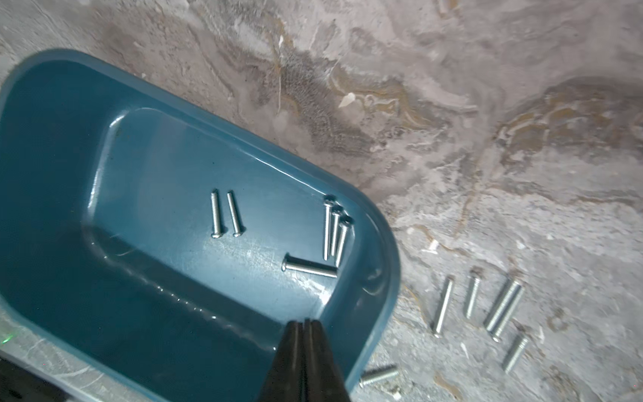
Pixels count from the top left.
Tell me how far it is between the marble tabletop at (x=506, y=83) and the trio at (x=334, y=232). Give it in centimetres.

Somewhere around 15 centimeters.

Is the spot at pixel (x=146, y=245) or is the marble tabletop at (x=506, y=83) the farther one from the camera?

The spot at pixel (x=146, y=245) sits farther back.

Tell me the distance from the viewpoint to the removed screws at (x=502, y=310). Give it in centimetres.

About 20 centimeters from the camera.

